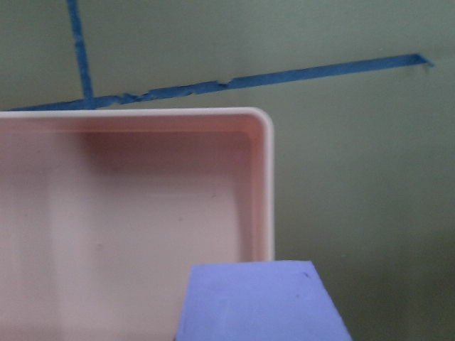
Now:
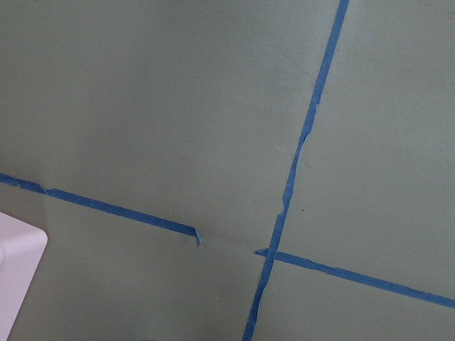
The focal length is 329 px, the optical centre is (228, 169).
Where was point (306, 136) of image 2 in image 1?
out of view
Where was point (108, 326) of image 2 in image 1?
[358, 205]
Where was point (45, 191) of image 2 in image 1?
[225, 85]
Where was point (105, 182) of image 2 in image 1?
[289, 45]
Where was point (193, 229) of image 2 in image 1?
[415, 55]
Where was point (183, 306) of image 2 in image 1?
[437, 149]
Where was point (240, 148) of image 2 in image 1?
out of view
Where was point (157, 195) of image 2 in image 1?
[356, 34]
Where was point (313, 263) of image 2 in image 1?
out of view
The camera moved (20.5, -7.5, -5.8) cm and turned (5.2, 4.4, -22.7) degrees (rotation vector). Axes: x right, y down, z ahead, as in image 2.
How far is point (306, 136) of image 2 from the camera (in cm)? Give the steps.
Match in image 1: out of view, so can't triangulate
Depth by eye: about 37.3 cm
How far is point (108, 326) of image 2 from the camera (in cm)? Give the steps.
Match in image 1: (358, 205)
Lens distortion: small
Corrected for the turn = (358, 205) rotated by (-5.2, -4.4, 22.7) degrees = (303, 276)
Parallax in x = 303 - 108 = 195 px
Pixels from centre = 303 - 228 = 75 px
Depth = (focal length * move right - pixels from centre * move ahead) / parallax = (329 * 20.5 - 75 * (-5.8)) / 195 = (6744.5 - (-435)) / 195 = 7179.5 / 195 = 36.8 cm
